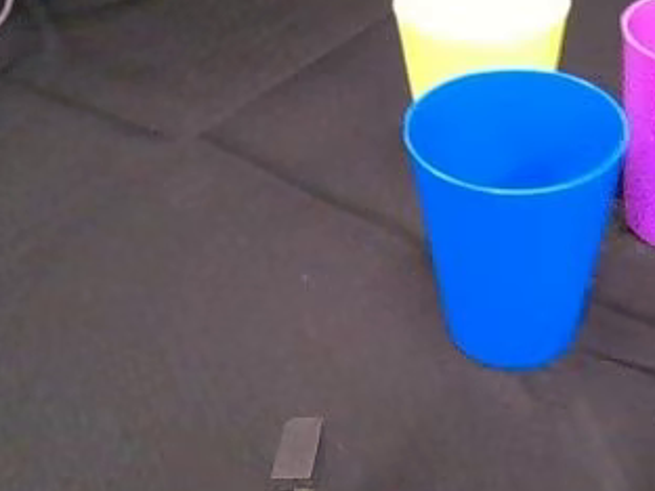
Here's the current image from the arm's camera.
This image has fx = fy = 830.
Question: Estimate the distance between the camera and the blue cup at pixel <517, 212>. Report lengths in centimeters. Use a full sentence.
Answer: The distance between the lens and the blue cup at pixel <517, 212> is 20.9 cm.

Question: How far is the spot at <297, 19> from me, looking through this camera? Report lengths in centimeters. Use a full sentence.
Answer: The image puts the spot at <297, 19> at a depth of 47.5 cm.

Question: Work out how far the spot at <24, 80> is from the camera's viewpoint. Report lengths in centimeters. Use a full sentence.
Answer: Seen from the camera, the spot at <24, 80> lies at a depth of 44.9 cm.

Question: Next: the spot at <330, 135> or the spot at <273, 427>, which is closer to the camera? Use a full sentence.
Answer: Out of the spot at <330, 135> and the spot at <273, 427>, closest to the camera is the spot at <273, 427>.

Question: What is the distance between the camera and the spot at <452, 414>? Report lengths in centimeters. Use a full sentence.
Answer: The distance from the camera to the spot at <452, 414> is 25.7 cm.

Question: Work out whether the spot at <30, 129> or the spot at <72, 32> is the more distant one. Use a full sentence.
Answer: Given the spot at <30, 129> and the spot at <72, 32>, the farther one from the lens is the spot at <72, 32>.

